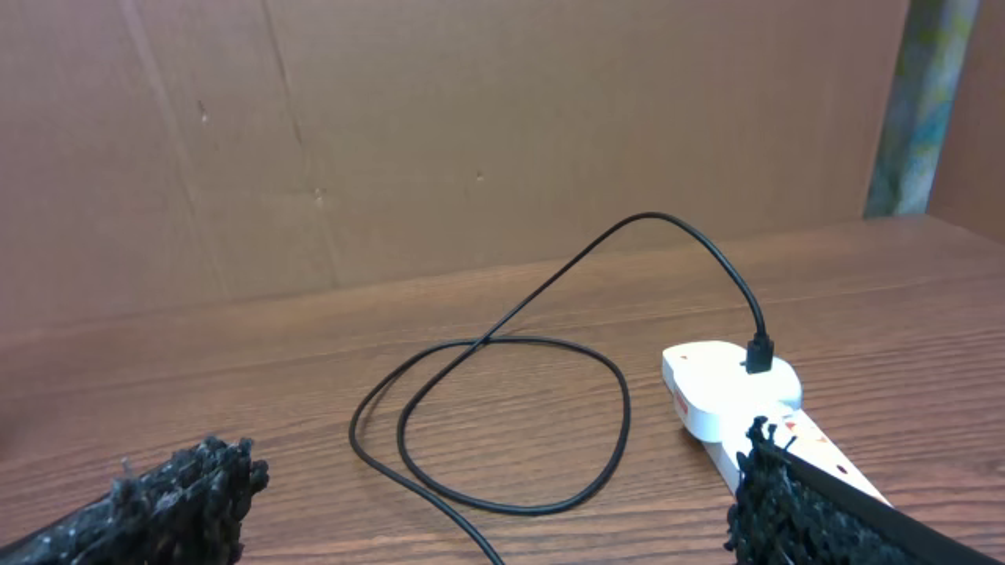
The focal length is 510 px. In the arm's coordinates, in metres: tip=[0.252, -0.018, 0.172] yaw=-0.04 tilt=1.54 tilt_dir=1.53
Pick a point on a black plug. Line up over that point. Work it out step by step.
Black plug: pixel (759, 346)
Going straight down, the gripper lands: below the picture
Error right in the picture ≈ 0.141 m
Error up in the picture ≈ 0.182 m
Picture right, in the arm's axes = (cos(yaw), sin(yaw)) = (cos(-0.04), sin(-0.04)) = (0.999, -0.040)
Picture up, in the arm's axes = (-sin(yaw), cos(yaw)) = (0.040, 0.999)
Move = error right * picture right + error up * picture up = 0.141 * (0.999, -0.040) + 0.182 * (0.040, 0.999) = (0.148, 0.176) m
Target = tip + move = (0.252, -0.018) + (0.148, 0.176) = (0.400, 0.158) m
Length of the move = sqrt(0.148^2 + 0.176^2) = 0.230 m
Lined up before moving (within 0.02 m)? 0.230 >= 0.02, so no
